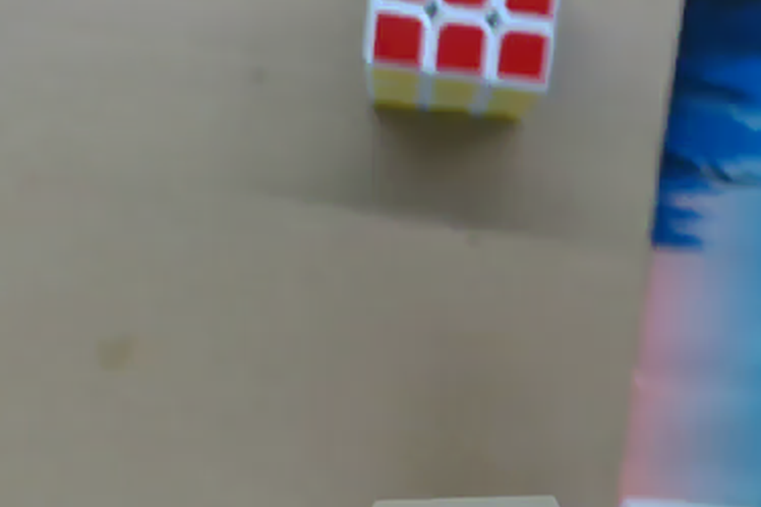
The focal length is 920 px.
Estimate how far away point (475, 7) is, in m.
0.271
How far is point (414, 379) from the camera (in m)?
0.336
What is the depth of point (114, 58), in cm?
31.7
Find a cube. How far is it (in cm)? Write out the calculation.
Location: (460, 25)
Endpoints: (365, 46), (554, 46)
Size in pixels = 554 - 365 = 189 px
Actual size ≈ 5.7 cm
Distance from the camera = focal length × actual size / size in pixels = 920 × 5.7 / 189 = 27.7 cm
